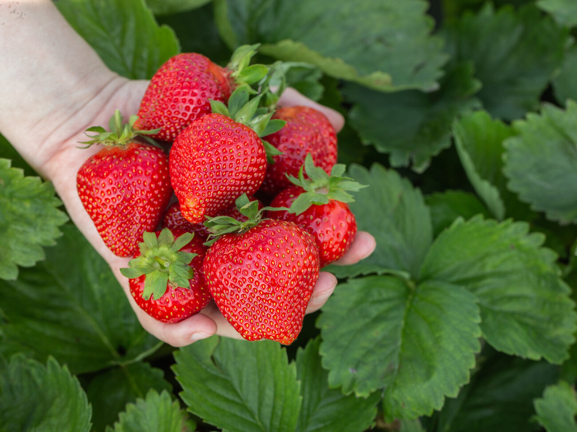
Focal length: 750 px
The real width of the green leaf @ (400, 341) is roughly 8.8 cm.
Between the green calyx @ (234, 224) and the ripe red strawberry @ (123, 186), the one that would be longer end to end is the ripe red strawberry.
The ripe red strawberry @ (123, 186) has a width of 4.5 cm.
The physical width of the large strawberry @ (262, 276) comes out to 5.1 cm.
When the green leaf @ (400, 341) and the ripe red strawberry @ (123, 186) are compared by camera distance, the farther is the green leaf.
